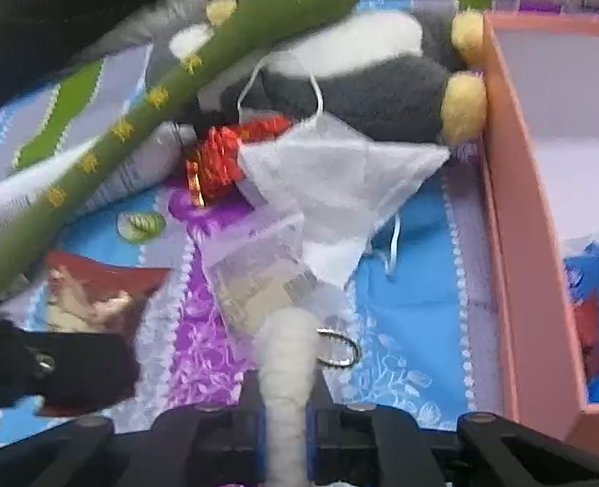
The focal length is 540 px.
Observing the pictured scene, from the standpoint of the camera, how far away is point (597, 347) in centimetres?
24.6

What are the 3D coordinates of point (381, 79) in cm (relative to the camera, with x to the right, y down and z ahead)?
(5.9, -11.6, 37.1)

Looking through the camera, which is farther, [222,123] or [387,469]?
[222,123]

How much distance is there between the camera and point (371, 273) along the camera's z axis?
368mm

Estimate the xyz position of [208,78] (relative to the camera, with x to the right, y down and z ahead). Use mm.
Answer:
(-71, -130, 411)

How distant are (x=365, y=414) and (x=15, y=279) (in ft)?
1.252

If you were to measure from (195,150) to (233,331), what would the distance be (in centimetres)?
18.1

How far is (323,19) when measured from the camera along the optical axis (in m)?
0.409

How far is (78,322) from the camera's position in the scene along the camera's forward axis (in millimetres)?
171

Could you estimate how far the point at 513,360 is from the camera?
271 millimetres

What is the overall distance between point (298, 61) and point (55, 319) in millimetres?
297

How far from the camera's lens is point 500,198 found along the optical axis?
0.335 m

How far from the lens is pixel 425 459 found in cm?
7.7

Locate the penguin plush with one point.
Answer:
(380, 86)

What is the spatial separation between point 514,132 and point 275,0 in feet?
0.732

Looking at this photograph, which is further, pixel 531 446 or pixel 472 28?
pixel 472 28

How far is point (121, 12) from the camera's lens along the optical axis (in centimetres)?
61.1

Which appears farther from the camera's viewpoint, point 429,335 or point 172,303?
point 172,303

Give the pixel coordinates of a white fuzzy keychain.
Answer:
[289, 385]
